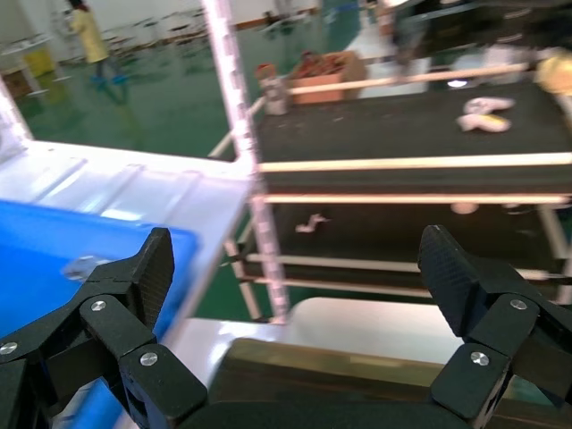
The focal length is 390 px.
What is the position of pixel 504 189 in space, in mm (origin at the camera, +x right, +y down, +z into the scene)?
(582, -68, 1054)

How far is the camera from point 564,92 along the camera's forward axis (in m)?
1.301

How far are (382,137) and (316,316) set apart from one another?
837mm

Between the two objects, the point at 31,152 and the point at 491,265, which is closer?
the point at 491,265

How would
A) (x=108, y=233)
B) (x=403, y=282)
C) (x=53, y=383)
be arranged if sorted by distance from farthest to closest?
(x=403, y=282) → (x=108, y=233) → (x=53, y=383)

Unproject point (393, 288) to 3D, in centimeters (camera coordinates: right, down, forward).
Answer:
(38.7, 26.7, 141.3)

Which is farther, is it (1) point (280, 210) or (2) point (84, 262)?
(1) point (280, 210)

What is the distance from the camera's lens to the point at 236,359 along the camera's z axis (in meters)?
0.670

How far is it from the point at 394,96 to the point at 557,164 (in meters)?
0.846

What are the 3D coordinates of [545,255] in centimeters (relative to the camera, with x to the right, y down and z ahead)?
(92.7, 14.6, 141.1)

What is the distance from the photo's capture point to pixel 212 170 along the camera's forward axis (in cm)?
69.2

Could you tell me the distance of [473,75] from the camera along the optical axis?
164.6 centimetres

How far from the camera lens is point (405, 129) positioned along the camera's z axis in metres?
1.432

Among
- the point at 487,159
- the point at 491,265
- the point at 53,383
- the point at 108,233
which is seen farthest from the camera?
the point at 487,159

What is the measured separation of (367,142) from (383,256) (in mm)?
439

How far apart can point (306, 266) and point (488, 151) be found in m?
0.746

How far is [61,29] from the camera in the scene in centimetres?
620.2

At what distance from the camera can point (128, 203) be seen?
0.646m

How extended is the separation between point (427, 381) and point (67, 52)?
7602 millimetres

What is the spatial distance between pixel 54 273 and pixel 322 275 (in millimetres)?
1125

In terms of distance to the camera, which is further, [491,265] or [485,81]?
[485,81]

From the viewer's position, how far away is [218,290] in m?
1.990

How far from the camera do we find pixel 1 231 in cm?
52.2
